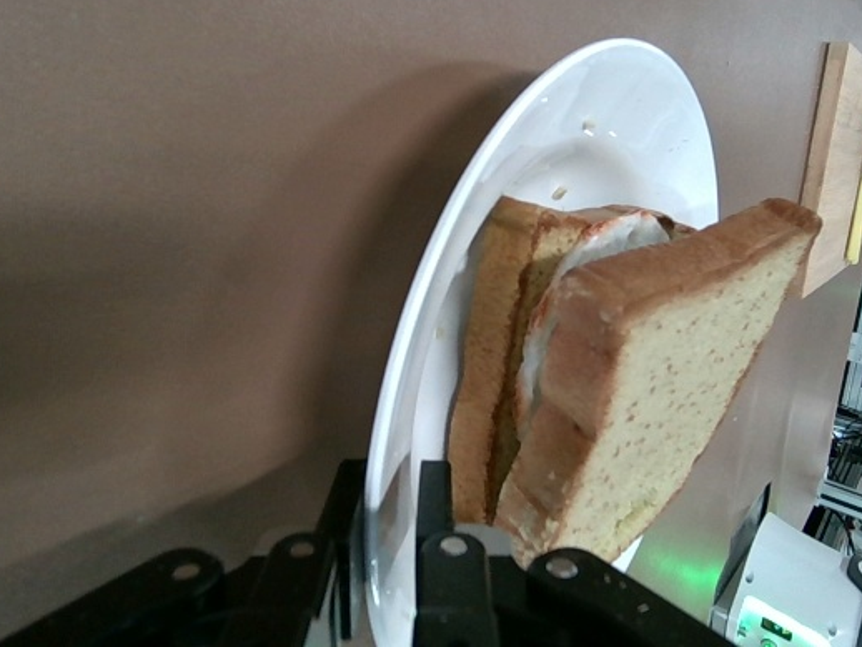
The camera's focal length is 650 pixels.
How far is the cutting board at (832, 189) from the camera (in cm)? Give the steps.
Real size ≈ 23.2 cm
Edges: (815, 288), (856, 51)
Size in the image = √((856 − 815)² + (288 − 51)²) = 241 px
Depth = focal length × real size / size in the image = 650 × 23.2 / 241 = 62.6 cm
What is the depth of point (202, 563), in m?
0.112
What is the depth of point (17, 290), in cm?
10.5
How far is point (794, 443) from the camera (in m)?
0.839
